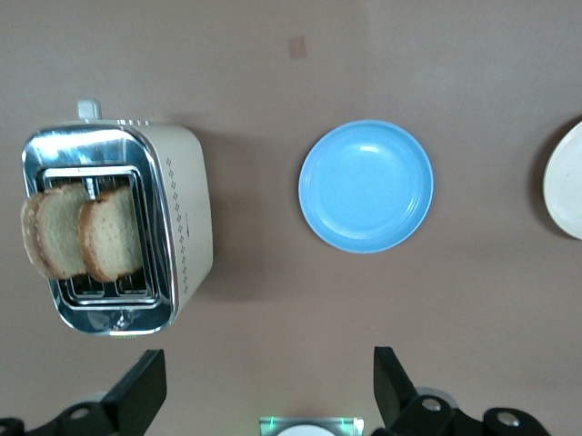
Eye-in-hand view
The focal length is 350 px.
Give a pixel on the toaster, and its distance along the optical axis in inches.
=> (184, 213), 17.1 inches
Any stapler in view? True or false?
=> false
